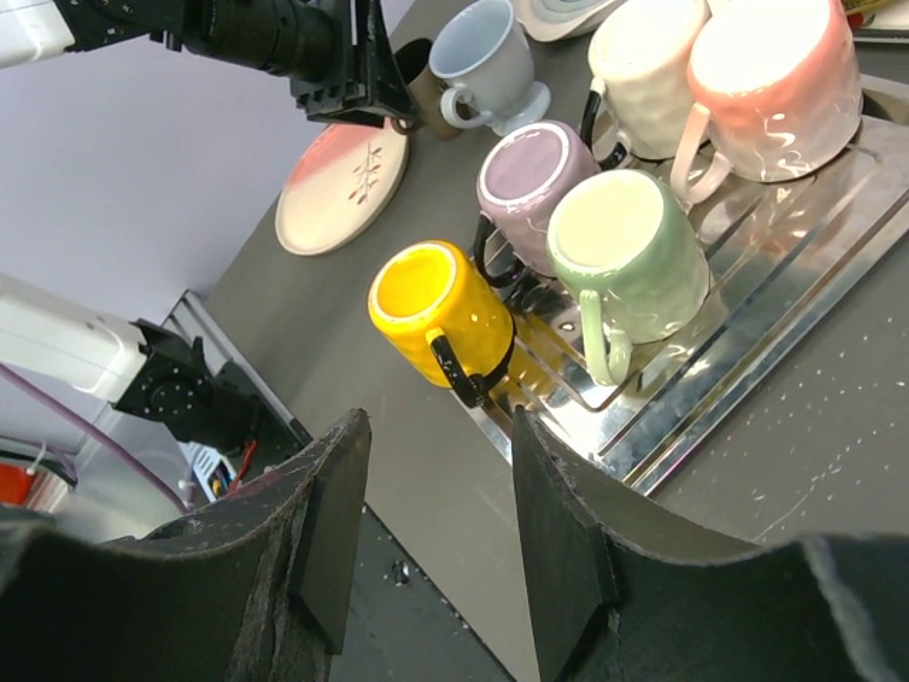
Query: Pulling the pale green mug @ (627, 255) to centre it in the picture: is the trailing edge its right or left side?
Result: right
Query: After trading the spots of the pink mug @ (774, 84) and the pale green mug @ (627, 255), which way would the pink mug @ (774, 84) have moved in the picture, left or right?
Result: left
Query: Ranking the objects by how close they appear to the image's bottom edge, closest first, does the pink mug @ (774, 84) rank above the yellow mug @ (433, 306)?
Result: no
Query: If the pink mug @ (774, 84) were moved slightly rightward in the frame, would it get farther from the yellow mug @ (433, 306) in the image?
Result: yes
